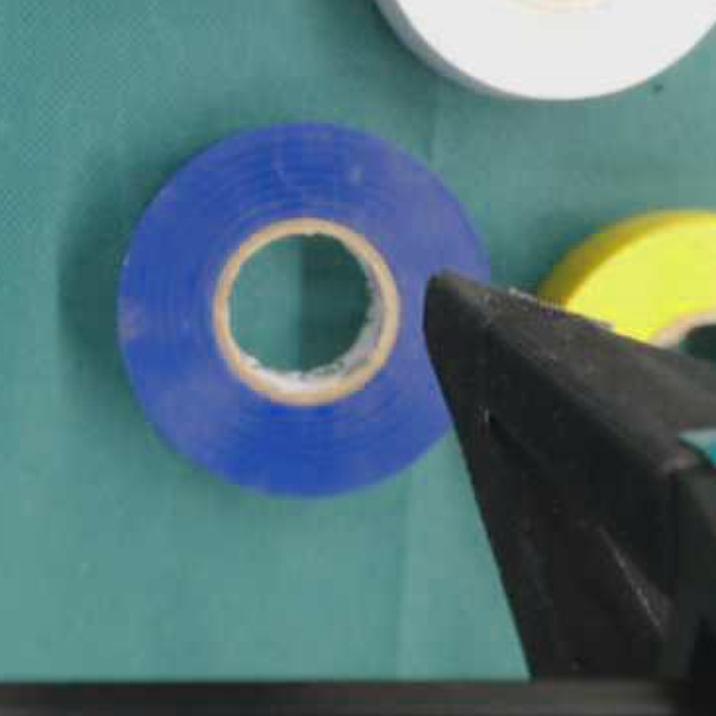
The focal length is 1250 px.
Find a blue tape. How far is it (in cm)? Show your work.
Position in the image: (301, 171)
Opposite edges: (251, 485), (341, 128)
Span in the image = sqrt((341 - 251)^2 + (485 - 128)^2) = 368 px
True span: about 7.3 cm
Depth = focal length * true span / span in the image = 1250 * 7.3 / 368 = 24.8 cm
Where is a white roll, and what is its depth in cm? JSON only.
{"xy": [514, 34], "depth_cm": 24.1}
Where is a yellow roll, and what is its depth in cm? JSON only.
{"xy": [660, 275], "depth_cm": 24.8}
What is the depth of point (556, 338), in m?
0.133
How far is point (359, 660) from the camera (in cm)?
27.3
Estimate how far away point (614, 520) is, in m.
0.111
